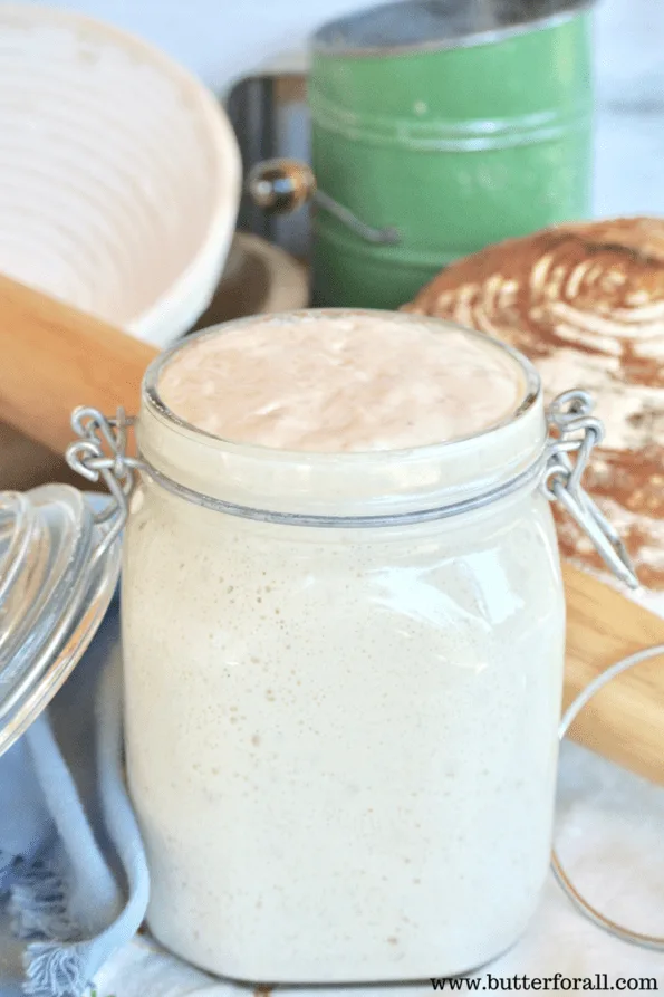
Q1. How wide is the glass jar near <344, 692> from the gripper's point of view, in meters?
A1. 0.105

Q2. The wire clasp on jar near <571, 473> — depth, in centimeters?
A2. 45.2

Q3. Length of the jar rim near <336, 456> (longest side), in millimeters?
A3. 94

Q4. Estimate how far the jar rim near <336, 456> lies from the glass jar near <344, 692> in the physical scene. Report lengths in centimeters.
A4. 5.9

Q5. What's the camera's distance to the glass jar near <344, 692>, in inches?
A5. 16.7

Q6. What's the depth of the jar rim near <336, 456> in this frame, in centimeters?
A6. 40.3

